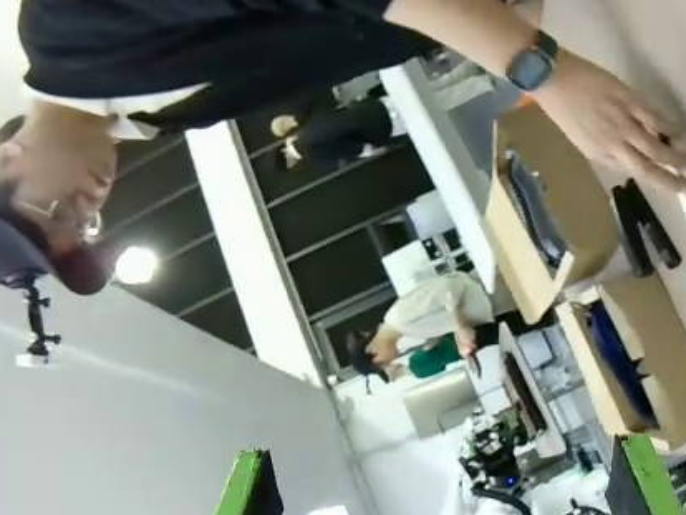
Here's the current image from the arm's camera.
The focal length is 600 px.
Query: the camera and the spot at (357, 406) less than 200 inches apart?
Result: nope
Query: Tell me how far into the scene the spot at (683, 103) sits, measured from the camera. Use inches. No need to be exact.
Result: 19
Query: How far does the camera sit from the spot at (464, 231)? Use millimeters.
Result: 2415
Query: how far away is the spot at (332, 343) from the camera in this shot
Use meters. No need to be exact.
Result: 6.91
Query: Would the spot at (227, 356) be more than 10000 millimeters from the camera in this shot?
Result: nope
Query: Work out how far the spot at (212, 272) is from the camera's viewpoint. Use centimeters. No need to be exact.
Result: 688
